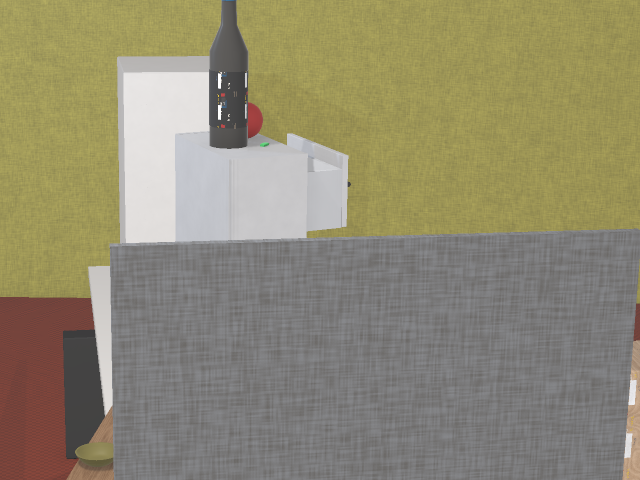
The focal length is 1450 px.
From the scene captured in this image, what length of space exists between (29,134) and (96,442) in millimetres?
3668

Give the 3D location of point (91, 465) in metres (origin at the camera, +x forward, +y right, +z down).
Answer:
(2.927, -0.461, 0.455)

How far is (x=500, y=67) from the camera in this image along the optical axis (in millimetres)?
6441

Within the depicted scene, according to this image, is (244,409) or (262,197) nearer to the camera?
(244,409)

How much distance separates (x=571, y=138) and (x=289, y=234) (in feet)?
12.864

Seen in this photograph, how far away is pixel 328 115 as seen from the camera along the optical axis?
21.239 ft

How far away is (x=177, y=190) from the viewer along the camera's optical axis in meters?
2.988

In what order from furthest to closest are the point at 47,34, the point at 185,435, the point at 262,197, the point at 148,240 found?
the point at 47,34 > the point at 148,240 > the point at 262,197 > the point at 185,435

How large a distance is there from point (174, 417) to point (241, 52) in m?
0.718

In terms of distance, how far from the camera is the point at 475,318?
2.640m

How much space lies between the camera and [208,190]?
283.7 centimetres

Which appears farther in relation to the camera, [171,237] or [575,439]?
[171,237]

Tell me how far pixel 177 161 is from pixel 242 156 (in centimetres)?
25.5

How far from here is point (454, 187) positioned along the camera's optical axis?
6574mm

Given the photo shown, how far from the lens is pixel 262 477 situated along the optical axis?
2.642 m

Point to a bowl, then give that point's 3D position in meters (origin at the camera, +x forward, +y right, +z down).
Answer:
[96, 454], at (2.986, -0.460, 0.441)

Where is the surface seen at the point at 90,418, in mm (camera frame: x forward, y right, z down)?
(4851, -767, 597)

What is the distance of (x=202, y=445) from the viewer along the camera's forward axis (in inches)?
102.53
